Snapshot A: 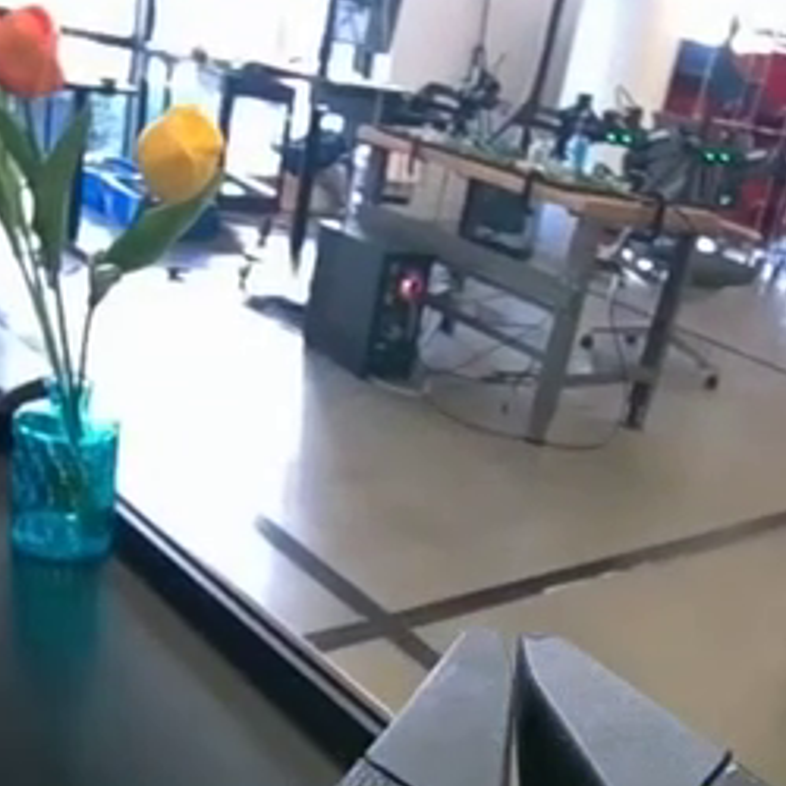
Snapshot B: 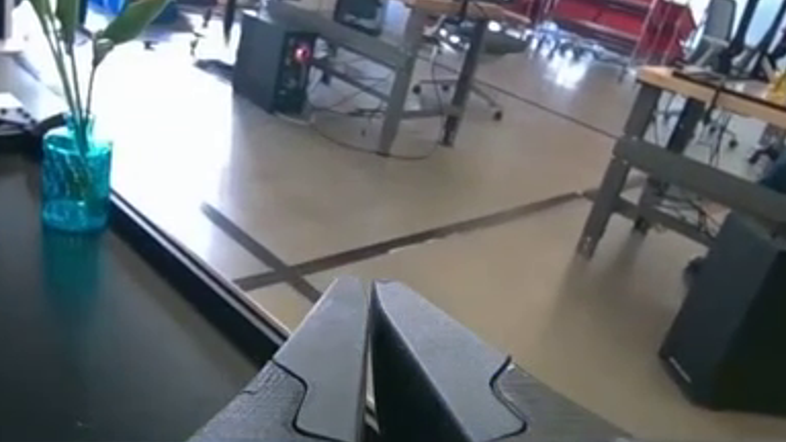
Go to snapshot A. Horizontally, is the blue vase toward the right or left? left
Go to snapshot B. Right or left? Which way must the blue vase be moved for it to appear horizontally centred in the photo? right
